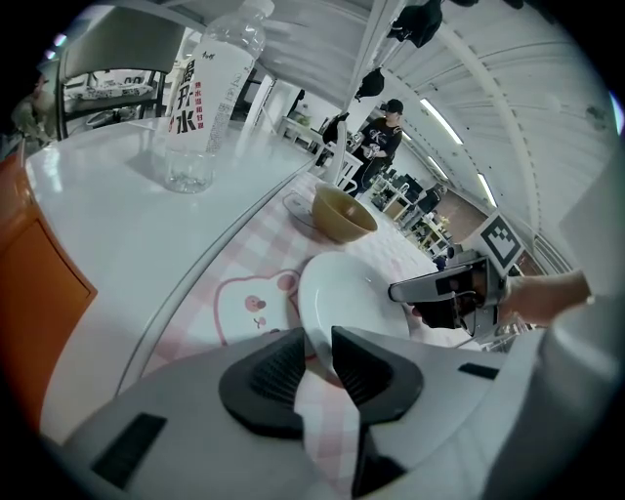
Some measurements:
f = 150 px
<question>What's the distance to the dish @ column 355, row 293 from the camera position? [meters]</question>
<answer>Roughly 0.169 m from the viewpoint.</answer>
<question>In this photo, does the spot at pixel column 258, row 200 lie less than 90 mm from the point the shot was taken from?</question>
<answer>No</answer>
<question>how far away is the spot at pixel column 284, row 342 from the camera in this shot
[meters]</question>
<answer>0.082 m or so.</answer>
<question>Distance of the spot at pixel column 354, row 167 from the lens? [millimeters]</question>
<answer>It's about 1204 mm away.</answer>
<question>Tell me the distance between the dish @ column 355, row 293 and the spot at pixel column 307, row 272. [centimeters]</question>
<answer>6.9 cm or so.</answer>
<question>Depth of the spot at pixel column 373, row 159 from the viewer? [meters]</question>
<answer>Around 1.187 m.</answer>
